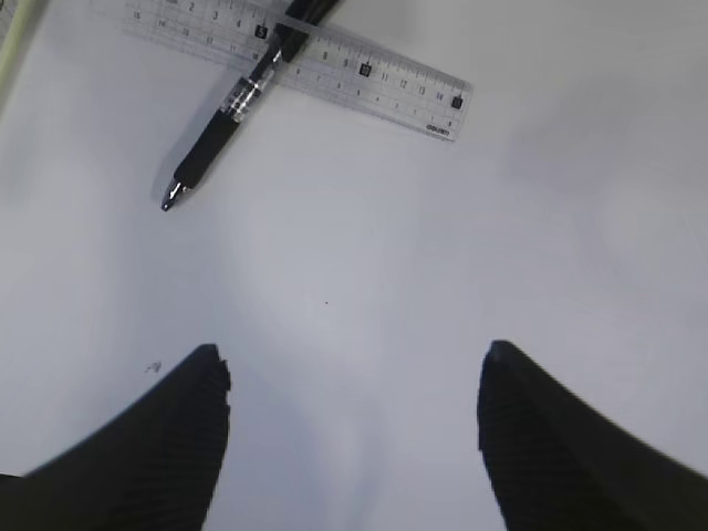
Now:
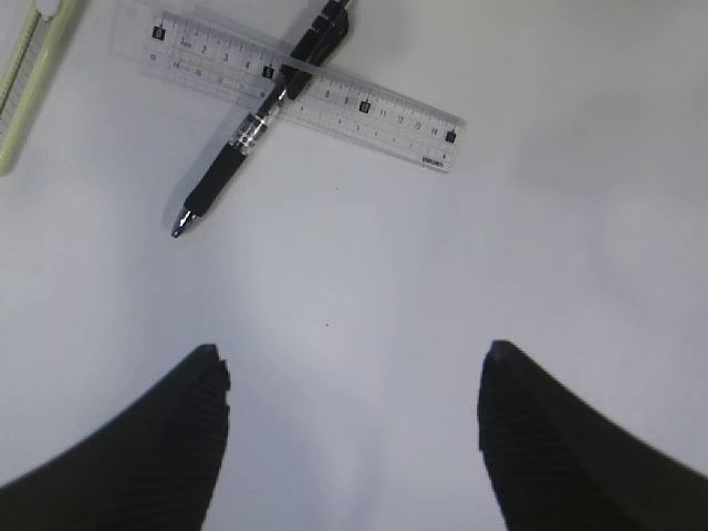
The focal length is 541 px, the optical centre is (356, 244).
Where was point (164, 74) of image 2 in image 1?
[149, 35]
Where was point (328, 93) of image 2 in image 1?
[325, 55]
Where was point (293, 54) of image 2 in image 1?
[288, 12]
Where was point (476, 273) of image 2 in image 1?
[482, 248]
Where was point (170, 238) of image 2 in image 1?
[161, 211]
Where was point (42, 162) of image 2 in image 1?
[21, 130]
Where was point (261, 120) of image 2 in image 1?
[255, 84]
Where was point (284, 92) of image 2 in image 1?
[279, 53]
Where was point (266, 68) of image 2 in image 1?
[258, 27]
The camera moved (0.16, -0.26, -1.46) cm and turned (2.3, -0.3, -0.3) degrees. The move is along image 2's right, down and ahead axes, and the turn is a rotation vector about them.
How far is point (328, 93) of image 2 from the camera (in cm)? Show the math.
Same point in image 1: (325, 55)
Lens distortion: small
Without the rotation = (325, 55) rotated by (-2.3, 0.3, 0.3) degrees = (329, 79)
Disparity in y = 79 − 93 = -14 px
Pixels from centre = 79 − 244 = -165 px
Depth = (focal length × move down − pixels from centre × move ahead) ÷ disparity = (541 × (-0.26) − (-165) × (-1.46)) ÷ (-14) = (-140.66 − 240.9) ÷ (-14) = -381.56 ÷ (-14) = 27.3 cm
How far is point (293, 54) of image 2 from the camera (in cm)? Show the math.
Same point in image 1: (288, 12)
Lens distortion: small
Without the rotation = (288, 12) rotated by (-2.3, 0.3, 0.3) degrees = (293, 37)
Disparity in y = 37 − 54 = -17 px
Pixels from centre = 37 − 244 = -207 px
Depth = (focal length × move down − pixels from centre × move ahead) ÷ disparity = (541 × (-0.26) − (-207) × (-1.46)) ÷ (-17) = (-140.66 − 302.22) ÷ (-17) = -442.88 ÷ (-17) = 26.1 cm
